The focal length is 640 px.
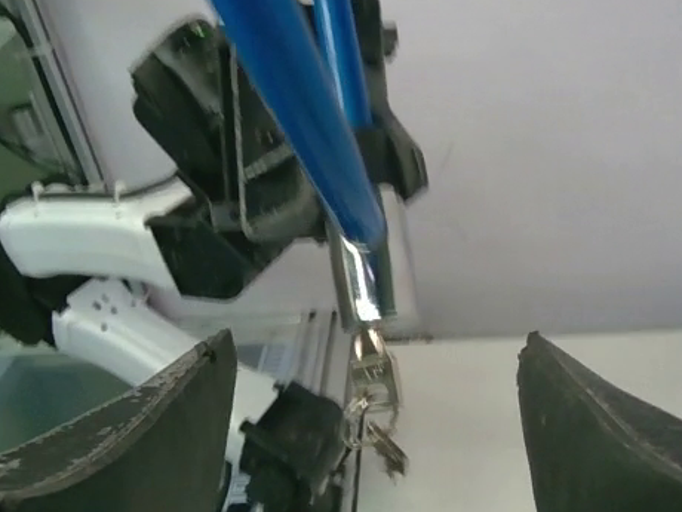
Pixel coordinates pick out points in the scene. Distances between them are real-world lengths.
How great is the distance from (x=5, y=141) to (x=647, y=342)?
2.518ft

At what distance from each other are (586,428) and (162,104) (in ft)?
0.99

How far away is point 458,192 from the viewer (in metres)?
0.74

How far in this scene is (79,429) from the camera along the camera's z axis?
92 millimetres

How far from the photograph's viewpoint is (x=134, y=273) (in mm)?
448

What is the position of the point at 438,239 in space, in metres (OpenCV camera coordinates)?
(0.119, -0.019, 0.775)

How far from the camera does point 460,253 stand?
78.3 centimetres

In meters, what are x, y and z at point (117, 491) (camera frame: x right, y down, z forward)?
(-0.028, 0.029, 0.080)

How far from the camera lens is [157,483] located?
0.09m

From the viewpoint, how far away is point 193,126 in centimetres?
34.6

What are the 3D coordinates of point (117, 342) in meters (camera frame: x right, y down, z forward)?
(-0.180, 0.070, 0.529)

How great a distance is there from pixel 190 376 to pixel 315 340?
2.288 ft

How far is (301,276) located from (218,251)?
0.45 meters

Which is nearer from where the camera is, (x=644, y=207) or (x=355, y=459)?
(x=355, y=459)

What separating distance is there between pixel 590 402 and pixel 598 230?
2.297 feet

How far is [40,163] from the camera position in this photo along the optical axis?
74.7 cm

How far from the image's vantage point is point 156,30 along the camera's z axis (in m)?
0.67

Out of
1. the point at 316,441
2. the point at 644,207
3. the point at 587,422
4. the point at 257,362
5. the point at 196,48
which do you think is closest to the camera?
the point at 587,422

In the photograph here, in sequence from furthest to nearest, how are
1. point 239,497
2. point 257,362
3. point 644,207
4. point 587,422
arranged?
point 257,362, point 644,207, point 239,497, point 587,422

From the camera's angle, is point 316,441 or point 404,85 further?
point 404,85

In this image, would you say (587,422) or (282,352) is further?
(282,352)

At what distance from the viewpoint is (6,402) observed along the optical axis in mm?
786

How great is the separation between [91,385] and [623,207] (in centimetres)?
66.9
